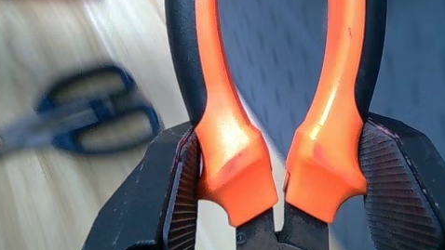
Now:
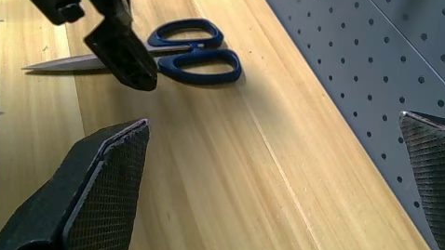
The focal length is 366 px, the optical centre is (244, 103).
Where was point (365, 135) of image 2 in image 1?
hidden
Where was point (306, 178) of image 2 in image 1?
out of view
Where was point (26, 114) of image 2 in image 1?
out of view
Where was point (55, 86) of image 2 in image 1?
out of view
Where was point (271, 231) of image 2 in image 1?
out of view
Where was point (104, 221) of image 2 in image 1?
on the gripper
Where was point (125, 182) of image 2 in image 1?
on the gripper
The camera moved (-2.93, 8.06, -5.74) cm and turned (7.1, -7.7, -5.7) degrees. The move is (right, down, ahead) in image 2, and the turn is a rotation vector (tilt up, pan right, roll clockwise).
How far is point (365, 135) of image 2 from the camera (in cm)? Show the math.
In image 1: hidden, so can't triangulate
Depth ~ 35.7 cm
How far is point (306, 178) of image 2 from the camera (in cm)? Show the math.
In image 1: out of view, so can't triangulate
Depth ~ 30.3 cm
